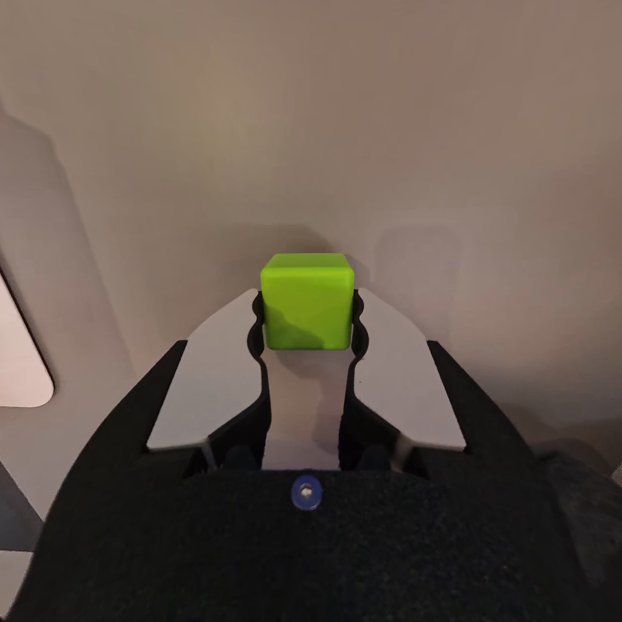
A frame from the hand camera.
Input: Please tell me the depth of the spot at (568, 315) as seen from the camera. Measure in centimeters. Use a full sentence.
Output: The photo places the spot at (568, 315) at a depth of 17 centimetres.
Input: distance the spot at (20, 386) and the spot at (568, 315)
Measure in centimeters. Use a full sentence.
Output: The real-world distance between the spot at (20, 386) and the spot at (568, 315) is approximately 41 centimetres.
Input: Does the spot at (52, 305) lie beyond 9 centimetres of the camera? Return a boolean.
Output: True
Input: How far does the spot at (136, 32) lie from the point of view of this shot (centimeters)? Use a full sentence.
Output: The scene depth at the spot at (136, 32) is 12 centimetres.
